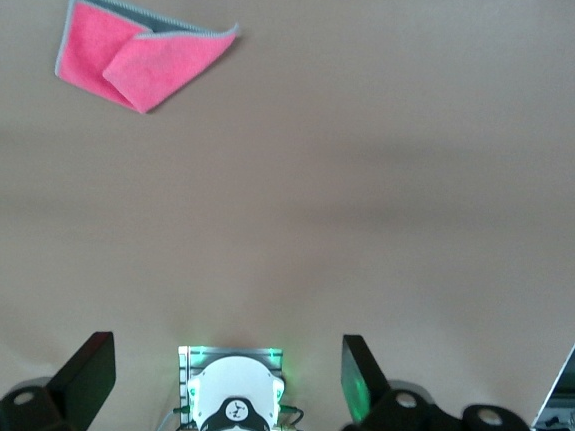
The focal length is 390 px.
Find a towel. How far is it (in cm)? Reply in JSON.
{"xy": [131, 55], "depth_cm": 47.2}
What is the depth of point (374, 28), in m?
0.520
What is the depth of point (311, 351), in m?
0.731
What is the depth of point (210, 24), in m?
0.512
